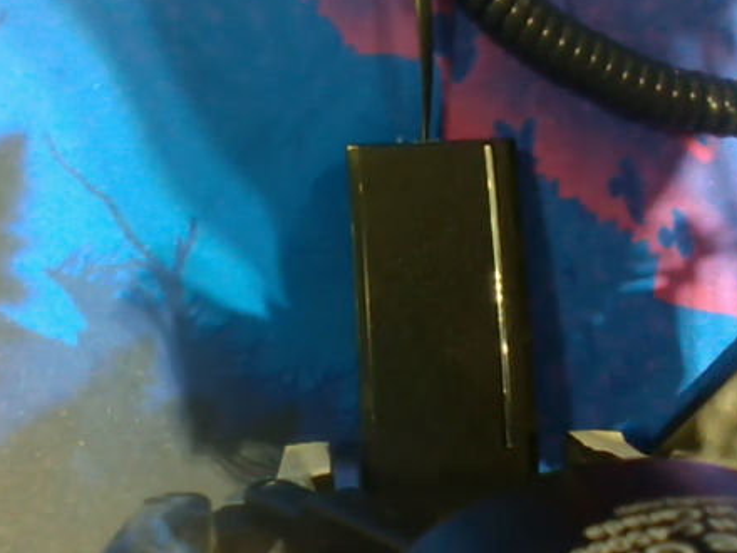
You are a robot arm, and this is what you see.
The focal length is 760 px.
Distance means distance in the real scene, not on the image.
- how far away is point [424, 371] from point [382, 98]
Round it. Say it as you would aloud.
- eight centimetres
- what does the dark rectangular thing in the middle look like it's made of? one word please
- plastic
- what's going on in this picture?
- a dark rectangular object with a thin cord or rod at its top lies on a blue and pink patterned surface, with a ridged black tube or cord nearby and part of a gripper at the bottom.
- Please give distance of point [104, 379] from the point at [434, 312]. Round it. Say it as you would aloud.
- ten centimetres
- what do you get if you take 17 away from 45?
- 45 minus 17 is 28.
- Depth estimate for the point at [434, 312], please. Round it. Say it as you would aloud.
- twenty centimetres
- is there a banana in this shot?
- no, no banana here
- Report the depth value at point [211, 62]. Round it. Say it as you would aloud.
- twenty-one centimetres
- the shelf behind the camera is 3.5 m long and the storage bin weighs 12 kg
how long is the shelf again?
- the shelf is 3.5 m long.
